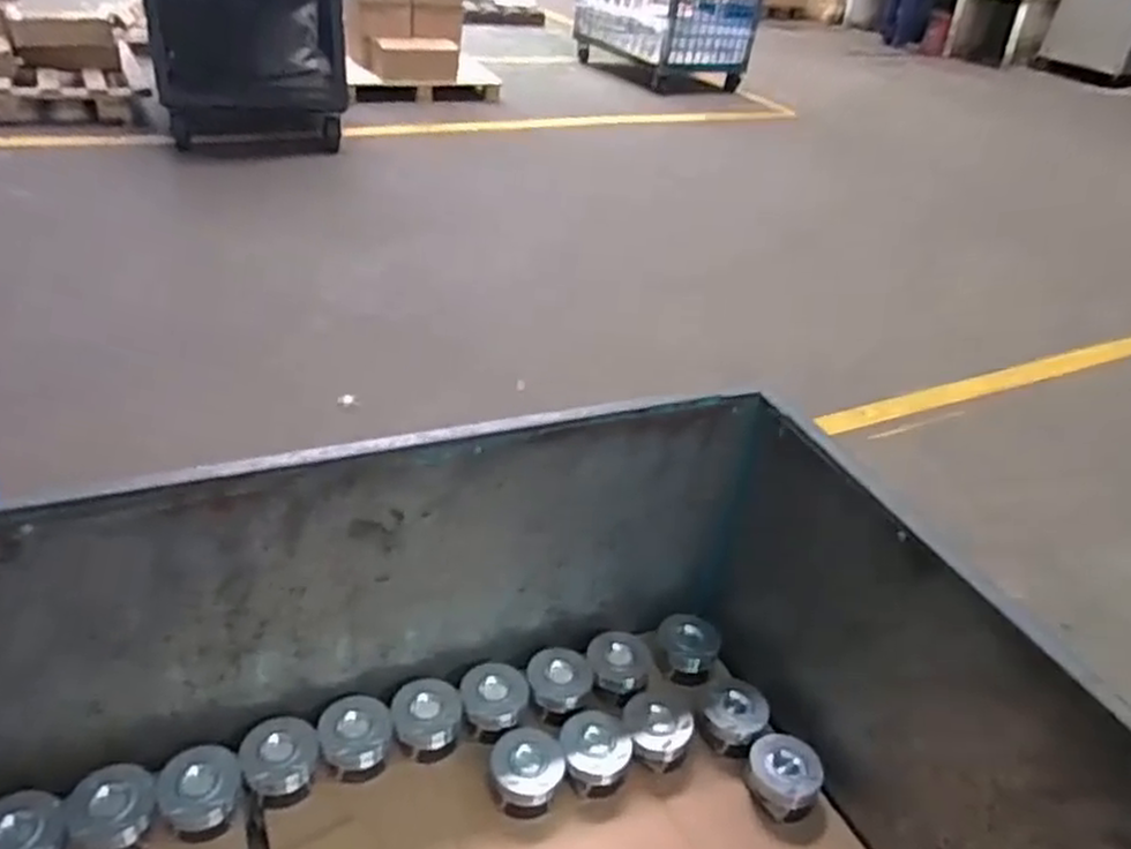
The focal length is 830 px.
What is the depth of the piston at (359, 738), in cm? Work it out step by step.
Edges: (354, 695), (354, 781)
Actual size ≈ 9.0 cm
Size in pixels = 781 − 695 = 86 px
Depth = focal length × actual size ÷ size in pixels = 830 × 9.0 ÷ 86 = 86.9 cm
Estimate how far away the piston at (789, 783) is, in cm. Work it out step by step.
Edges: (785, 733), (785, 822)
Actual size ≈ 9.5 cm
Size in pixels = 822 − 733 = 89 px
Depth = focal length × actual size ÷ size in pixels = 830 × 9.5 ÷ 89 = 88.6 cm
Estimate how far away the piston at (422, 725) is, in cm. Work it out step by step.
Edges: (426, 678), (426, 762)
Actual size ≈ 9.1 cm
Size in pixels = 762 − 678 = 84 px
Depth = focal length × actual size ÷ size in pixels = 830 × 9.1 ÷ 84 = 89.9 cm
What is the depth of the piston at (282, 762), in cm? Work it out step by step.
Edges: (278, 717), (278, 798)
Actual size ≈ 8.2 cm
Size in pixels = 798 − 717 = 81 px
Depth = focal length × actual size ÷ size in pixels = 830 × 8.2 ÷ 81 = 84.0 cm
